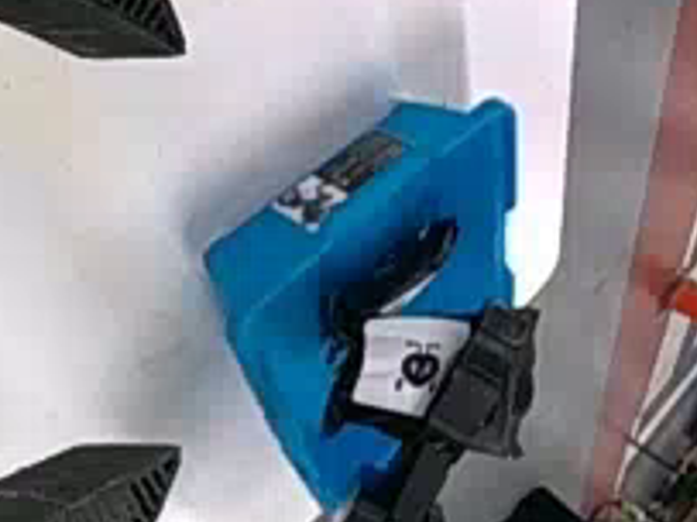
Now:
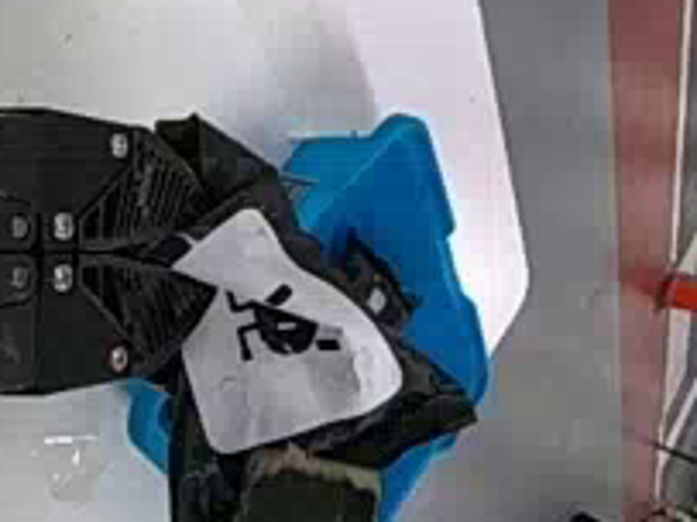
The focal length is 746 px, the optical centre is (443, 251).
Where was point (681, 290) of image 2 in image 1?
[686, 295]
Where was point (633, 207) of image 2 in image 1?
[659, 206]
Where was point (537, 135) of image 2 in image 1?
[583, 118]
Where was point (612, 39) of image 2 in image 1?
[677, 38]
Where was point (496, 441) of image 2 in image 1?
hidden
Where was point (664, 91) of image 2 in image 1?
out of view
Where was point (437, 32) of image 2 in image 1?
[535, 24]
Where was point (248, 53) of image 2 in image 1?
[377, 19]
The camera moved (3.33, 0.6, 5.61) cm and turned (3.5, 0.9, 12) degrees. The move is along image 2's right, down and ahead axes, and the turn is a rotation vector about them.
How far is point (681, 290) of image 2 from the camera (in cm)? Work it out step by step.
Match in image 1: (686, 295)
Lens distortion: small
Without the rotation = (686, 295) rotated by (-3.5, -0.9, -12) degrees = (683, 290)
Shift in x = 683 − 681 = 2 px, too small to triangulate
Depth by eye ≈ 476.7 cm
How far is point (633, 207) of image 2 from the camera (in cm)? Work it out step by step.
Match in image 1: (659, 206)
Lens distortion: small
Without the rotation = (659, 206) rotated by (-3.5, -0.9, -12) degrees = (636, 209)
Shift in x = 636 − 633 = 3 px, too small to triangulate
Depth by eye ≈ 379.2 cm
